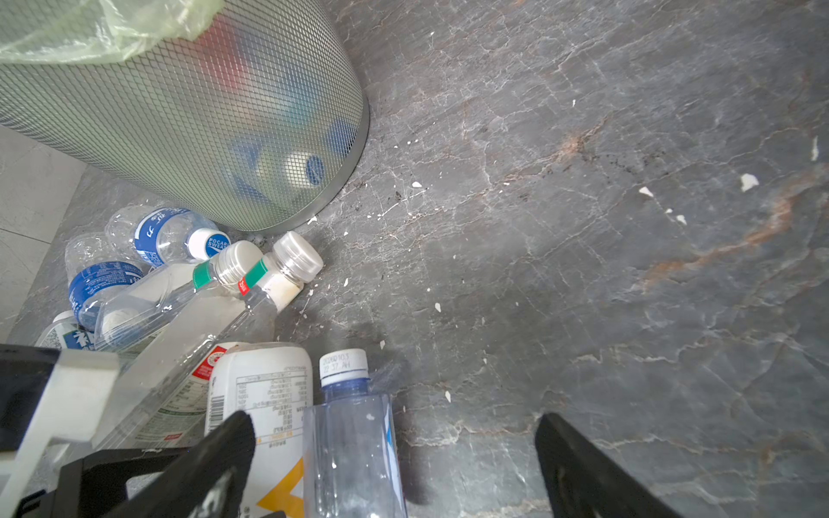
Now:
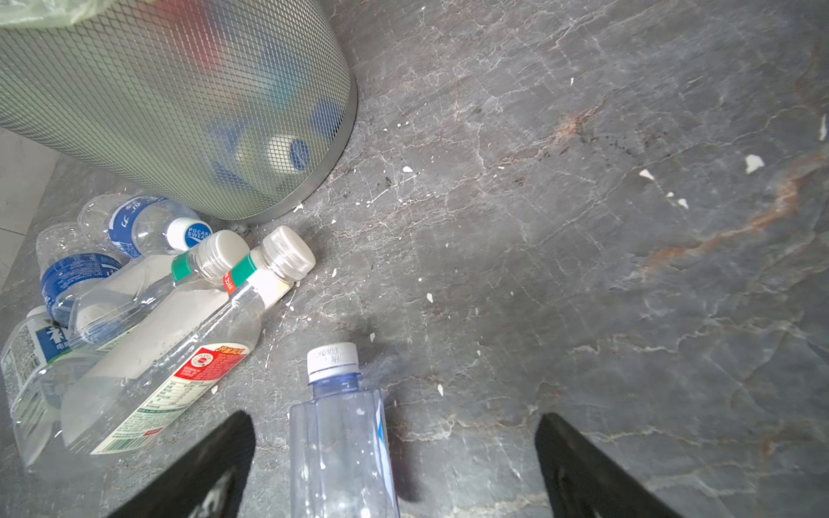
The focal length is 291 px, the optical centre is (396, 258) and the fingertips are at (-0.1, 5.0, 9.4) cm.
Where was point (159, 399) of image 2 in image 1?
[178, 399]
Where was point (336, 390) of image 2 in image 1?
[347, 394]
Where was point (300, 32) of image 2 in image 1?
[315, 57]
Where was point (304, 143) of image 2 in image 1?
[320, 160]
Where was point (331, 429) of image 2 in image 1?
[342, 433]
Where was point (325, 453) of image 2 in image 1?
[336, 455]
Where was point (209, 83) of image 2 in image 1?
[234, 106]
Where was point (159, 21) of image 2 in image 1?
[197, 54]
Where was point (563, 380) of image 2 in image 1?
[567, 389]
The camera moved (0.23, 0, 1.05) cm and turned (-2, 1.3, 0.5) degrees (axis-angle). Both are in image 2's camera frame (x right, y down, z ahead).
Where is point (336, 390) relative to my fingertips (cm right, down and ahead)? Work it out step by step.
Match in image 1: (347, 394)
Lens distortion: small
With the camera's turn undone = (347, 394) rotated by (2, -1.3, -0.5) degrees = (342, 383)
Shift in y = 383 - 390 = -7 px, too small to triangulate
Depth ~ 16.9 cm
Right of the camera ~ -3.4 cm
Down from the camera ~ 7.2 cm
From the fingertips = (right, down, depth) - fingertips = (-3.4, 7.2, 16.9) - (-0.1, 5.0, 9.4) = (-3.3, 2.2, 7.5) cm
Is that point where the fingertips would close? no
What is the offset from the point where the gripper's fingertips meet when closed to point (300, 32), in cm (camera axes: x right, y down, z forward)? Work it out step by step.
Match in image 1: (315, 57)
Lens distortion: small, but non-square pixels can throw off triangulation
Depth ~ 21.0 cm
Right of the camera ~ -6.9 cm
Down from the camera ~ -15.4 cm
From the fingertips = (right, down, depth) - fingertips = (-6.9, -15.4, 21.0) - (-0.1, 5.0, 9.4) = (-6.8, -20.4, 11.6) cm
Is that point where the fingertips would close? no
